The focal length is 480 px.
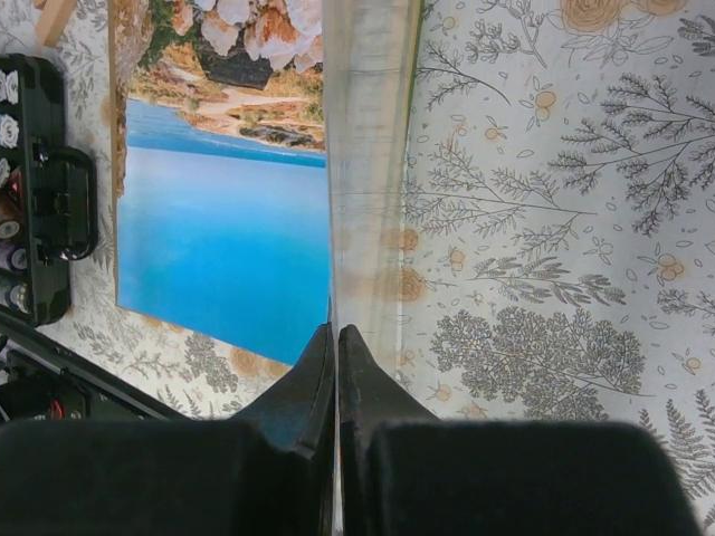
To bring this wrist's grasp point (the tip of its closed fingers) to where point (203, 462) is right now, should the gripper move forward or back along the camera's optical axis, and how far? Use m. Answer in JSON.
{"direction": "back", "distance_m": 0.118}

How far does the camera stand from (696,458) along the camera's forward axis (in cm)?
33.7

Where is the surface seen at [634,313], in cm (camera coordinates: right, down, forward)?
(19.2, 3.2, 34.1)

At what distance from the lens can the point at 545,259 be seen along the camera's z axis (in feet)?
1.186

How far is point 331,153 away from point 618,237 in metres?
0.230

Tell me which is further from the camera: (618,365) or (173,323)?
(173,323)

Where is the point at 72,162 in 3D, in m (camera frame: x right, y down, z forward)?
(-0.340, -0.126, 0.561)

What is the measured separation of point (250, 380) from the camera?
0.516 m

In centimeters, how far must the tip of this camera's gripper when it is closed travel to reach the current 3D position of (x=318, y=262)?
30.0

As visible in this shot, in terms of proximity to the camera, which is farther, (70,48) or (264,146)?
(70,48)

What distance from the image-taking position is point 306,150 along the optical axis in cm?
43.3

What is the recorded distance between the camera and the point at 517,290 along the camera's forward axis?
0.375m

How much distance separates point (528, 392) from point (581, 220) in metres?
0.139

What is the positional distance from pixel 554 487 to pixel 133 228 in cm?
59.4

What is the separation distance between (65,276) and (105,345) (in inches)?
4.22

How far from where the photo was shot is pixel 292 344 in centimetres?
47.7

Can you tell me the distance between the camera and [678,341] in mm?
331

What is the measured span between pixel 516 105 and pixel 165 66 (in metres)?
0.356

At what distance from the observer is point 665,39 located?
308 millimetres

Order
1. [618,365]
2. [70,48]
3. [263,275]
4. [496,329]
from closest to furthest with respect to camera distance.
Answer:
[618,365] < [496,329] < [263,275] < [70,48]

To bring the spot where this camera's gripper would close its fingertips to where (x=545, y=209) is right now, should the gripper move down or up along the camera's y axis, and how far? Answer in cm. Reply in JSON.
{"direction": "up", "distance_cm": 6.3}

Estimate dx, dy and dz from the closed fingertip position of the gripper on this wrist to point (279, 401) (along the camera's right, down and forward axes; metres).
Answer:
(-0.008, 0.003, -0.065)

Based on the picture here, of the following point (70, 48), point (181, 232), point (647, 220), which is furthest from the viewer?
point (70, 48)

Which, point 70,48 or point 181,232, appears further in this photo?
point 70,48

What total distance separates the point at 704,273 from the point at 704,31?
0.149 meters

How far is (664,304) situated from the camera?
331mm

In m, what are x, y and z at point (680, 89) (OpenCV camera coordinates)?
(0.203, -0.112, 0.309)
